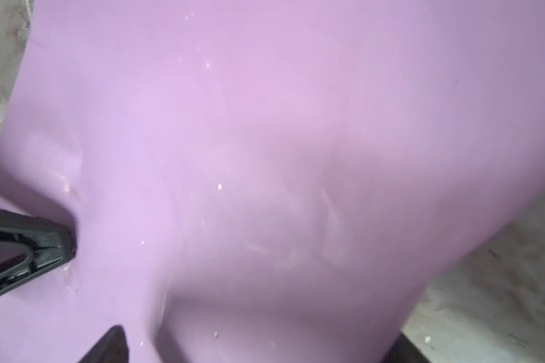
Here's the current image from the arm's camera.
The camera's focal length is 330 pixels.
[request] How far away does the lilac paper-covered bulge sit from the point where this was shot in m?
[reply] 0.064 meters.
[request] How far do I need to slide sideways to line up with the lilac paper-covered bulge in m?
[reply] Right 0.013 meters.
[request] In the wrist cam, what up/down offset separates the end effector's pointing axis from the lilac paper-covered bulge in m?
[reply] Up 0.070 meters.
